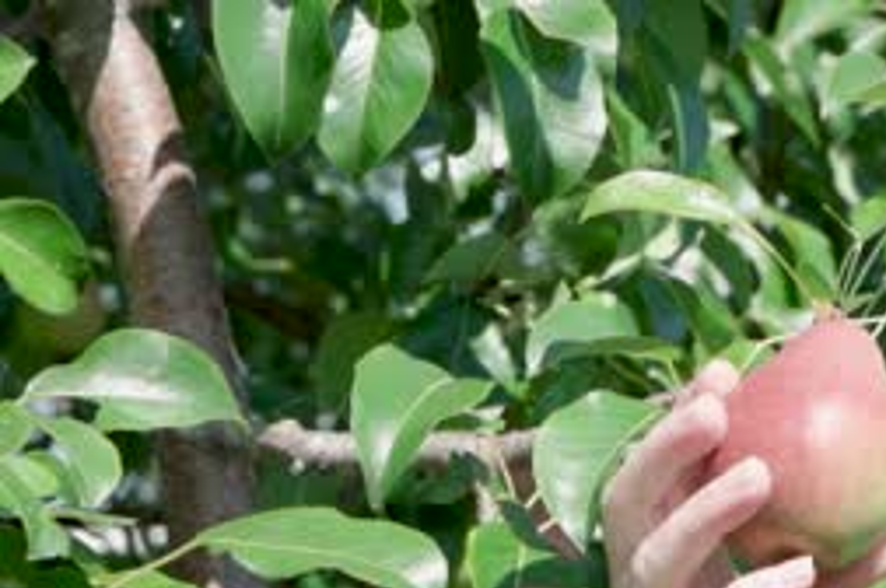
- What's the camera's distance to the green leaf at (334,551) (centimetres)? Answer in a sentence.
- In this image, the depth of the green leaf at (334,551) is roughly 162.1 centimetres.
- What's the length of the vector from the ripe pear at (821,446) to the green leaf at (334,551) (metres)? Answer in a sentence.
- Taking depth into account, the ripe pear at (821,446) and the green leaf at (334,551) are 0.182 metres apart.
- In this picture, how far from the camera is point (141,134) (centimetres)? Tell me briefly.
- Point (141,134) sits 188.4 centimetres from the camera.
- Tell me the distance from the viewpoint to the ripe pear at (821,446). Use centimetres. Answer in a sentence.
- In this image, the depth of the ripe pear at (821,446) is roughly 153.8 centimetres.
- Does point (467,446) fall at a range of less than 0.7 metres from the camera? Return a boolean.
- false
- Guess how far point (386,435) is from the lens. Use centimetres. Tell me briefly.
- Looking through the camera, point (386,435) is about 165.2 centimetres away.
